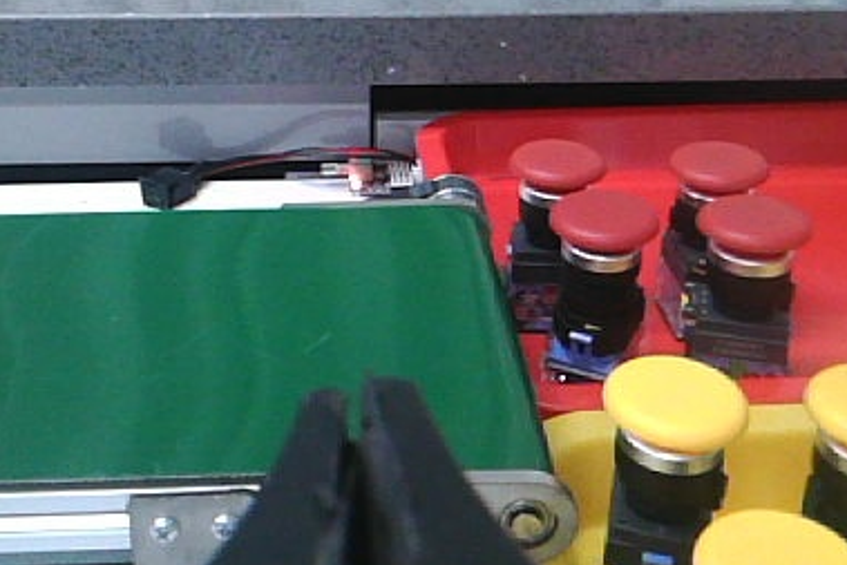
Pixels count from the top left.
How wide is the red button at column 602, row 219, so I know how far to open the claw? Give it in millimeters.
37
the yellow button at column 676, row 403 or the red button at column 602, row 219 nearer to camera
yellow button
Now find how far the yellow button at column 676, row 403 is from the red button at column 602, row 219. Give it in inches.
4
